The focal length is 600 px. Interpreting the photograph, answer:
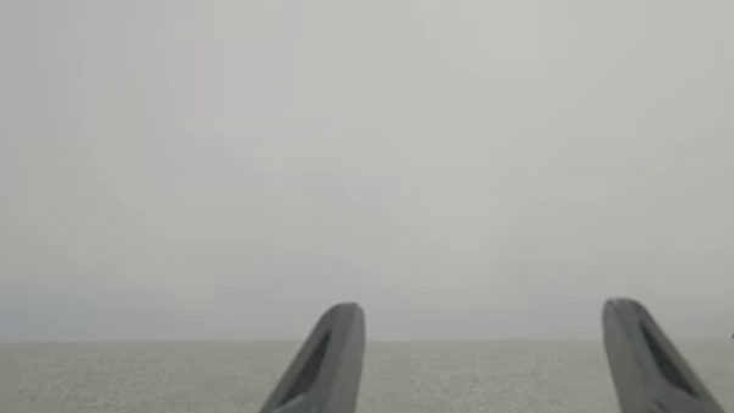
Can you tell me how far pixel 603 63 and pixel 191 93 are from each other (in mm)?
328

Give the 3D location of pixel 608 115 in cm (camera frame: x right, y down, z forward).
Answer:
(21.8, -8.4, 52.3)

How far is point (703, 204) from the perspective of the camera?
594mm

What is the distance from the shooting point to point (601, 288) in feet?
1.983

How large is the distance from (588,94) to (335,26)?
22.7 centimetres

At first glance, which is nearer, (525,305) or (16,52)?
(16,52)

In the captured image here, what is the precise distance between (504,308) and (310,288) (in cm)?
19.4

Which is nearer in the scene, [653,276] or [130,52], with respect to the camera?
[130,52]

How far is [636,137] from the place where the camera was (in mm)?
539

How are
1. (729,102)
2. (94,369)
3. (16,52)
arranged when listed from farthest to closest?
(729,102) > (16,52) > (94,369)

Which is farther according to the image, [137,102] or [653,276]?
[653,276]

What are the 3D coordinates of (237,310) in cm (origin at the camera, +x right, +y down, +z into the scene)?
(-10.4, 8.5, 51.6)

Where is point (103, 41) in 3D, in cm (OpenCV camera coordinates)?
(-16.3, -10.4, 41.7)

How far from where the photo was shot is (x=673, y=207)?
1.923 ft

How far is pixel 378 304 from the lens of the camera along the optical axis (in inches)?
21.46

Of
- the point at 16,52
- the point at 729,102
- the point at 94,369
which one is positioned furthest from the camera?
the point at 729,102

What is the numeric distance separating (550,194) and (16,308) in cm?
42.9

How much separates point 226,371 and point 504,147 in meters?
0.304

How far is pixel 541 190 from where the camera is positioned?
538 mm

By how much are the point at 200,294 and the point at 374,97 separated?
207mm

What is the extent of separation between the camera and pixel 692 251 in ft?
2.036

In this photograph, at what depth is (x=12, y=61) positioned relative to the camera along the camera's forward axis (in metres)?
0.411

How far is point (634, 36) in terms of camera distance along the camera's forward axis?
1.615ft
